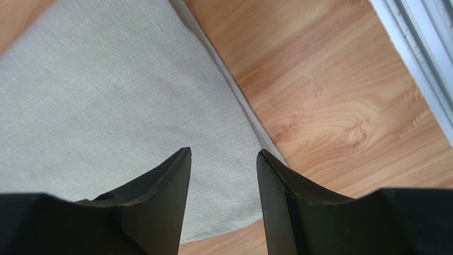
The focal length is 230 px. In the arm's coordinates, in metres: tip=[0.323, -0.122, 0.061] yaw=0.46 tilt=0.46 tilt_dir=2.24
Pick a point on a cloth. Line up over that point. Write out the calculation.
Cloth: pixel (120, 93)
Going straight down, the gripper lands at: (229, 123)
Offset right in the image ~ -0.091 m
Offset up in the image ~ 0.025 m
Image right, in the arm's axes = (cos(yaw), sin(yaw)) = (cos(0.46), sin(0.46)) = (0.896, 0.444)
Image up, in the arm's axes = (-sin(yaw), cos(yaw)) = (-0.444, 0.896)
Move = offset right * image right + offset up * image up = -0.091 * (0.896, 0.444) + 0.025 * (-0.444, 0.896) = (-0.093, -0.018) m
Target = tip + move = (0.323, -0.122) + (-0.093, -0.018) = (0.230, -0.140) m
Length of the move = sqrt((-0.093)**2 + (-0.018)**2) = 0.095 m
Lined up before moving (within 0.02 m)? 0.095 >= 0.02, so no
